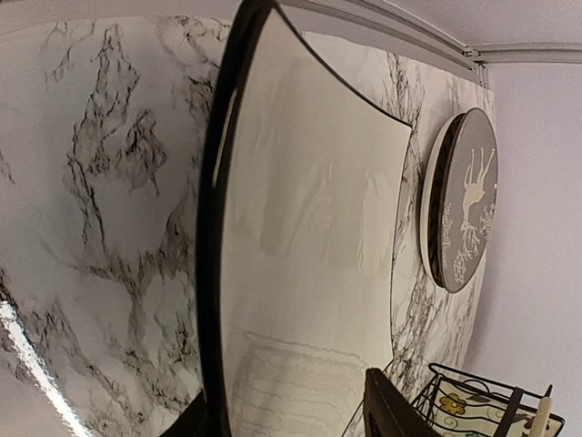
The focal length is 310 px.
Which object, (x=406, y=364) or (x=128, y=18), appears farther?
(x=406, y=364)

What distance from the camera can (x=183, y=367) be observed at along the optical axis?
14.4 centimetres

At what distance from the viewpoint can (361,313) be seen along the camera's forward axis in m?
0.245

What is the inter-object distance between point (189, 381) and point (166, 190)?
0.341ft

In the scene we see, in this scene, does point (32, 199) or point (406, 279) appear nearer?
point (32, 199)

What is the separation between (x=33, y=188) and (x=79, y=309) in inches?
2.12

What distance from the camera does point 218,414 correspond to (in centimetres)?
7.3

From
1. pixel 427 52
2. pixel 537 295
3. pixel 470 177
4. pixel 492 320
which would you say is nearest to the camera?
pixel 427 52

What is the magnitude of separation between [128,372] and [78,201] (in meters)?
0.085

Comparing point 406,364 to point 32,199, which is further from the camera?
point 406,364

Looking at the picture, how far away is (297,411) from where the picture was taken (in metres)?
0.214

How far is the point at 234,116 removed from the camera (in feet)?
0.453

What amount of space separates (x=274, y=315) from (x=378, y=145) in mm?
142

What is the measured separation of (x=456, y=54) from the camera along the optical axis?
353 mm

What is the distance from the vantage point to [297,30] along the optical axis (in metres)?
0.159

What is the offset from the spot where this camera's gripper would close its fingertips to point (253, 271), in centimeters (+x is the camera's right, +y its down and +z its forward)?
(-2.4, -2.8, 7.0)

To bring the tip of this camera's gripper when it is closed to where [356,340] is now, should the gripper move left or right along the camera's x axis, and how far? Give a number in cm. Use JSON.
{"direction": "right", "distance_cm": 5.0}

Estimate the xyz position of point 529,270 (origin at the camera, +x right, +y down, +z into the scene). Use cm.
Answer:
(46.3, 9.2, 48.5)

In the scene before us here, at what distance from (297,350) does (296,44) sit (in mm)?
196

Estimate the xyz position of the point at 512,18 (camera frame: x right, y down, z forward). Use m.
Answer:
(0.276, -0.263, 0.264)

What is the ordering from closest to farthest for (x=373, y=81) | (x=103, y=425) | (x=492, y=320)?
(x=103, y=425) < (x=373, y=81) < (x=492, y=320)

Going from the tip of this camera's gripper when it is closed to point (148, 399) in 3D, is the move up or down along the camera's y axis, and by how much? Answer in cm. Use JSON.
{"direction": "down", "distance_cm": 3.9}

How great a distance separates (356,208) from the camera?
0.703 feet

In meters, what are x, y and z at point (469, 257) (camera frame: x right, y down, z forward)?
(0.226, 0.043, 0.357)

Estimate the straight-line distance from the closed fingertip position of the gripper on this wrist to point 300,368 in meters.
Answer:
0.124

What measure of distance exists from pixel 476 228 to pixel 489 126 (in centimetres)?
13.8

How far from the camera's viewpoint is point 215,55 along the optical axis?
126 mm
